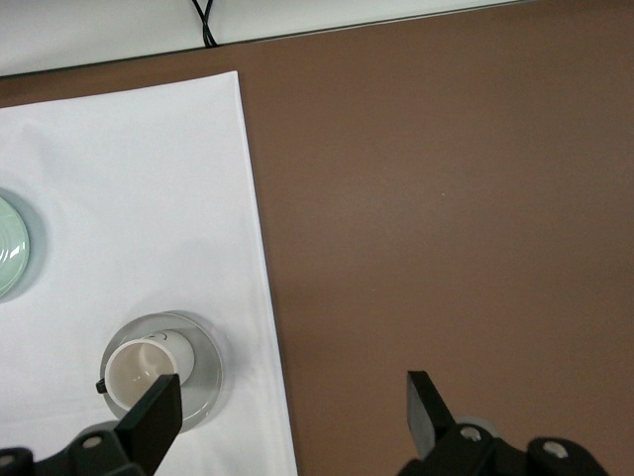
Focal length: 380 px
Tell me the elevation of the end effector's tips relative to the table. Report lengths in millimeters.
421 mm
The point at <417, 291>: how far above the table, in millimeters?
0 mm
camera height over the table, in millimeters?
585 mm
